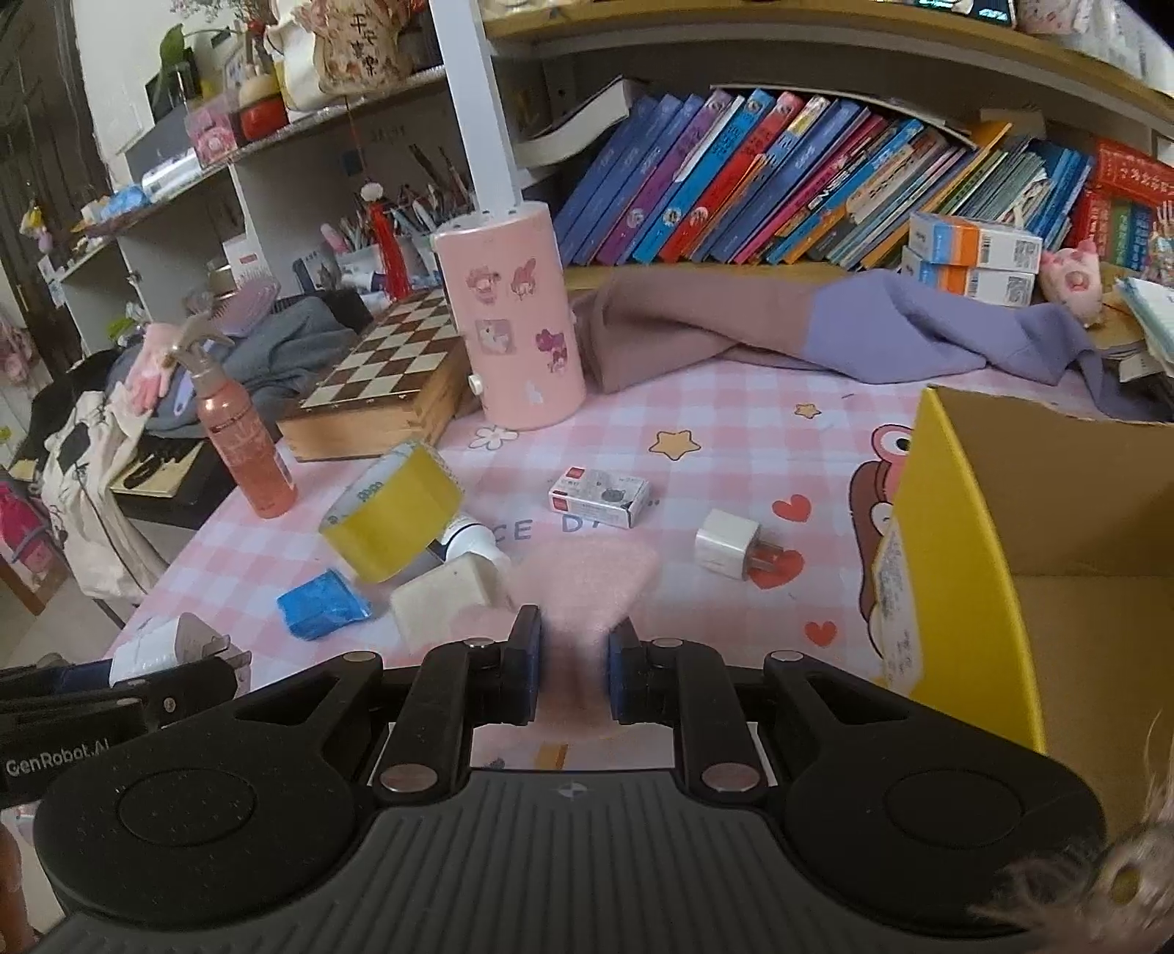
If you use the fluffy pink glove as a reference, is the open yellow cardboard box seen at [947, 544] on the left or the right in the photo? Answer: right
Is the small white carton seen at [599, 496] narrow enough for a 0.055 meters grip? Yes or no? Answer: yes
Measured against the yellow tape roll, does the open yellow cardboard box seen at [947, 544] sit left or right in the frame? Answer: right
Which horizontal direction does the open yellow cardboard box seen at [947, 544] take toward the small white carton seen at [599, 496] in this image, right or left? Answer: left
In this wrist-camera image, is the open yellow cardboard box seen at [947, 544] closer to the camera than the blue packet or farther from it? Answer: closer
